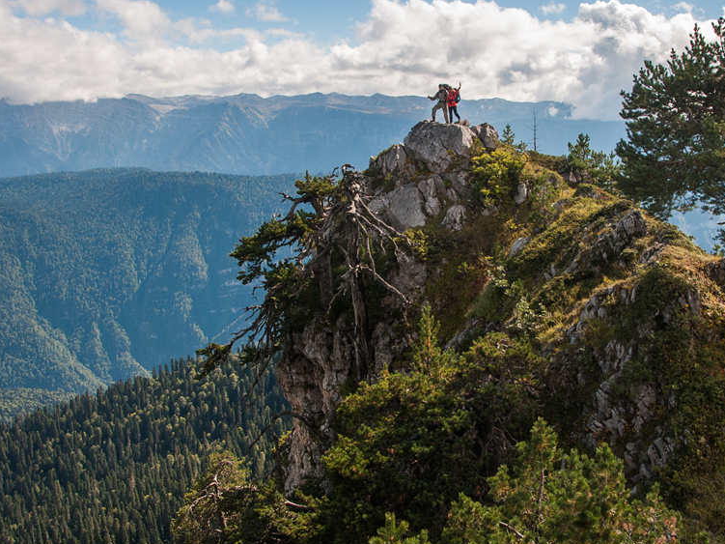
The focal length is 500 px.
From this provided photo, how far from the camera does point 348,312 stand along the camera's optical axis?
27106 millimetres

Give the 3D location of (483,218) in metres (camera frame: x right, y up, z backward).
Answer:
(7.36, 3.25, -29.70)

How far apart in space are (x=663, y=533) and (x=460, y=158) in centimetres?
2695

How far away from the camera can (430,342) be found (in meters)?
18.0

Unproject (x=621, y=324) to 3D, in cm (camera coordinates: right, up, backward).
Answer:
(880, -176, -1639)

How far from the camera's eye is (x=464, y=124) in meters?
34.3

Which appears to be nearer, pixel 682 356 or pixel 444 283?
pixel 682 356

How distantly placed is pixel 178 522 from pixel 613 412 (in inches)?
1465

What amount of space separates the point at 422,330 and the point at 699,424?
29.0 ft

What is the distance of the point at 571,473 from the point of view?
9750 mm

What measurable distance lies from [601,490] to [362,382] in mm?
8723

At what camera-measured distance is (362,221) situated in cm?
2358

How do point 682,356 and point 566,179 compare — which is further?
point 566,179

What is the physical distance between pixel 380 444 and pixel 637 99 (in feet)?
61.1

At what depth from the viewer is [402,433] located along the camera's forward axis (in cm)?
1509

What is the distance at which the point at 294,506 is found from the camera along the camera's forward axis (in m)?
16.6

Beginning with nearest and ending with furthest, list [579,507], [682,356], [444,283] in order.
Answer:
[579,507] → [682,356] → [444,283]

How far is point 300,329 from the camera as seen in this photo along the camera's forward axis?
2806 centimetres

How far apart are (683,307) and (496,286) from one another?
373 inches

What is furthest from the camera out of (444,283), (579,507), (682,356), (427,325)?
(444,283)

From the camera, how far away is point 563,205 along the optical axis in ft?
88.3

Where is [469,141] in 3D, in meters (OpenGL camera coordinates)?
(7.48, 9.07, -33.72)

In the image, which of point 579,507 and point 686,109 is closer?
point 579,507
